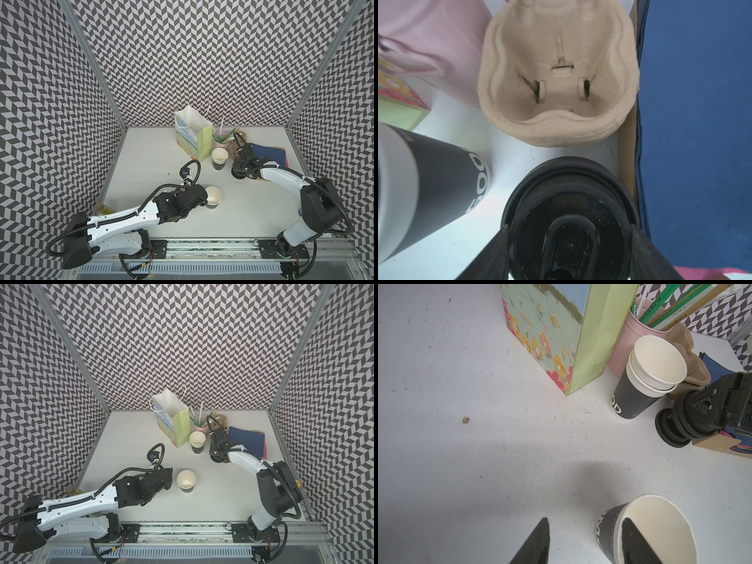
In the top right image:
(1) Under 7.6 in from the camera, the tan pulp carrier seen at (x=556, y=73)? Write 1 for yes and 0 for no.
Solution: 1
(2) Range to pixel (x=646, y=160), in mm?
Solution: Roughly 108 mm
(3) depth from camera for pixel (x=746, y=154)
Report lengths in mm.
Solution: Roughly 110 mm
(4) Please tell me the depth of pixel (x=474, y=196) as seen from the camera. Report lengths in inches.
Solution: Roughly 6 in
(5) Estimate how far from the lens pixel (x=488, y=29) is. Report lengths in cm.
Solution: Roughly 12 cm
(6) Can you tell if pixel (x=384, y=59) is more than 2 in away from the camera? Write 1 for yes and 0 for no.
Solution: 1
